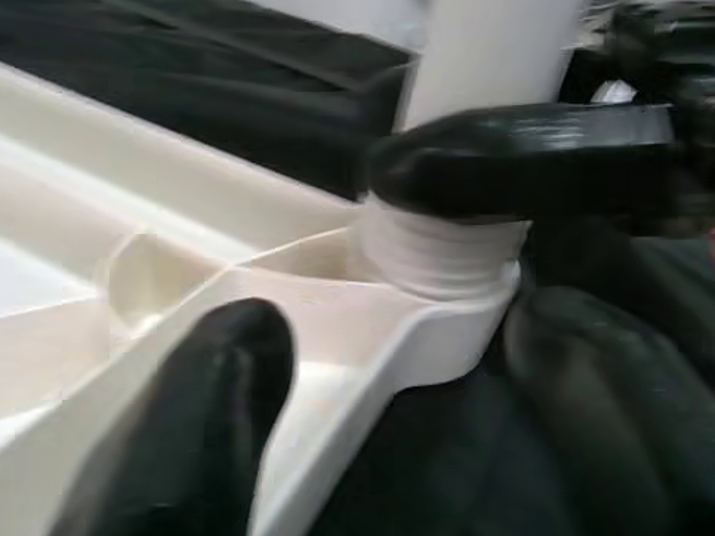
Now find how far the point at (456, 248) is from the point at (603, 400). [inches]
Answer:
The straight-line distance between the point at (603, 400) and the point at (456, 248) is 4.0 inches.
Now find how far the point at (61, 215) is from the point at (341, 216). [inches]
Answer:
The straight-line distance between the point at (341, 216) and the point at (61, 215) is 3.9 inches.
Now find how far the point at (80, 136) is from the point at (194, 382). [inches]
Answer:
The straight-line distance between the point at (194, 382) and the point at (80, 136) is 7.0 inches.
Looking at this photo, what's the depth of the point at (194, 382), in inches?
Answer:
In this image, the depth of the point at (194, 382) is roughly 2.8 inches.
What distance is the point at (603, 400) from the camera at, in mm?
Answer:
The depth of the point at (603, 400) is 71 millimeters.
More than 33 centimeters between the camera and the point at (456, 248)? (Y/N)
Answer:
N
